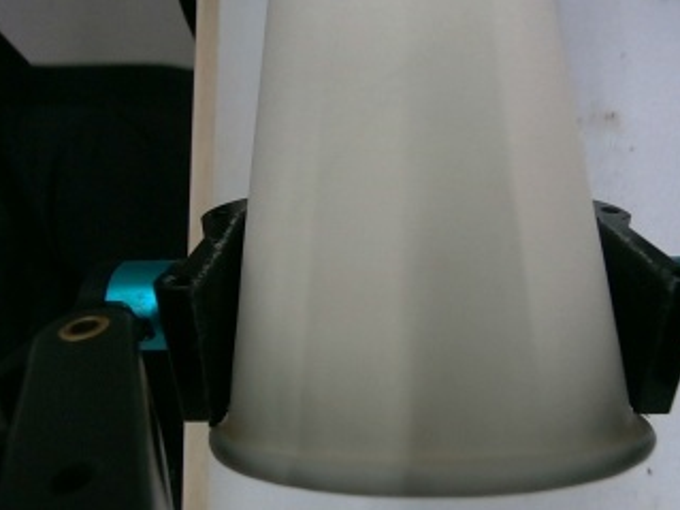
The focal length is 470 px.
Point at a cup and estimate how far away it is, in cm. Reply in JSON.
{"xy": [423, 212], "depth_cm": 7.4}
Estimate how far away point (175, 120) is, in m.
0.391
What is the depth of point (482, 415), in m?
0.066
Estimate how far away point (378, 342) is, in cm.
7.0
